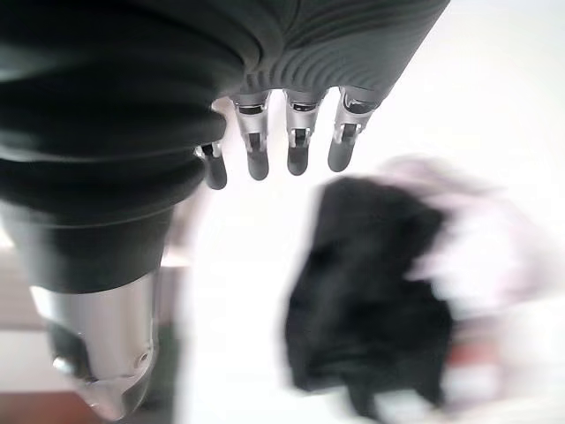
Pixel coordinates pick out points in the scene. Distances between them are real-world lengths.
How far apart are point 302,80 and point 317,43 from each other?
0.02 m

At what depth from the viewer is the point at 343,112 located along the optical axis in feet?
0.41

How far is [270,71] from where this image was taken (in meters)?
0.09

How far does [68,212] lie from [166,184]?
0.065 ft

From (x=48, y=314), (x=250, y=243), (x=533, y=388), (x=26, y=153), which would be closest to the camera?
(x=26, y=153)

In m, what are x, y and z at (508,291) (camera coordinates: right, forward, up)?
(0.236, 0.274, -0.064)

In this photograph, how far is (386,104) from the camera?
0.44m

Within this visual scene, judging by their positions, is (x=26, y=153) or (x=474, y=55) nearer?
(x=26, y=153)

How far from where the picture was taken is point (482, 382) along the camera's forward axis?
28.4cm

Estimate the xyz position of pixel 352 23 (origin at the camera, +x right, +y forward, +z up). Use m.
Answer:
(0.021, 0.070, 0.051)

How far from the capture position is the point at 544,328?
9.92 inches

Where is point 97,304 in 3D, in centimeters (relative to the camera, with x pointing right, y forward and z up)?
(-4.3, 6.9, -2.0)

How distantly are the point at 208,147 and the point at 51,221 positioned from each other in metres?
0.09

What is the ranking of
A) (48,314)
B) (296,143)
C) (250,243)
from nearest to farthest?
(48,314) < (296,143) < (250,243)

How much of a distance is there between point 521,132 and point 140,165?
1.222 ft

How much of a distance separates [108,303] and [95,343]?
14mm

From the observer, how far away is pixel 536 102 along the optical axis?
0.27 meters

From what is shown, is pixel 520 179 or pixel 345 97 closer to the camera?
pixel 345 97

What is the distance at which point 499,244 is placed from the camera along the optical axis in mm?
287

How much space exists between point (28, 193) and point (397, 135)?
44.7cm

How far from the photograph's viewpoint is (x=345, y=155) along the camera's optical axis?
15.9cm

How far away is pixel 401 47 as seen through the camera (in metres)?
0.08

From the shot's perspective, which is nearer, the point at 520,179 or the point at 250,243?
the point at 520,179
